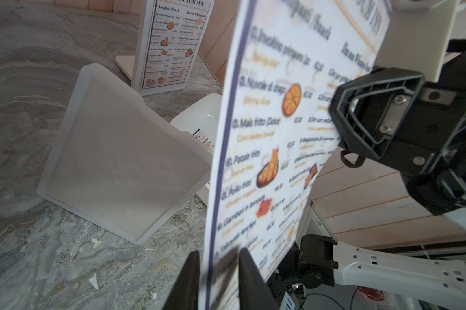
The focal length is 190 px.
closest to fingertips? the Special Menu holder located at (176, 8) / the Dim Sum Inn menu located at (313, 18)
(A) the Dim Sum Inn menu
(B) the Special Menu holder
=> A
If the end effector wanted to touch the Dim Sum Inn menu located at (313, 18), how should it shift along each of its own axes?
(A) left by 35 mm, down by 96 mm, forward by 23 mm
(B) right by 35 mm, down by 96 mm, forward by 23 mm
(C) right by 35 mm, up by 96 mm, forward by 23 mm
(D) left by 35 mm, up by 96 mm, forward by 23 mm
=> C
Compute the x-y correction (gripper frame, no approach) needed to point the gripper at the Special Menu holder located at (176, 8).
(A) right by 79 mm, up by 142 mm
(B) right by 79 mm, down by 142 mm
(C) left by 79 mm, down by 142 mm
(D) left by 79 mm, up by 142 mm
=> D
